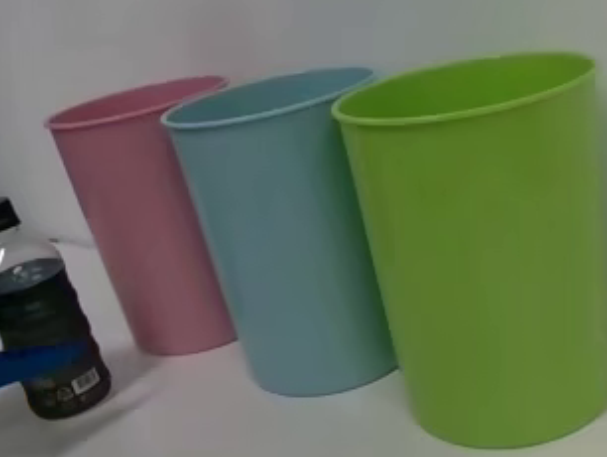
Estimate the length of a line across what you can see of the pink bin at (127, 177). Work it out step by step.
True size ≈ 26.3 cm
Opposite edges: (133, 90), (198, 351)
Apparent size = √((198 - 133)² + (351 - 90)²) = 269 px
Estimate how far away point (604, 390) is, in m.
0.520
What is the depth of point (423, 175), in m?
0.428
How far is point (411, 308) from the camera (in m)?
0.485
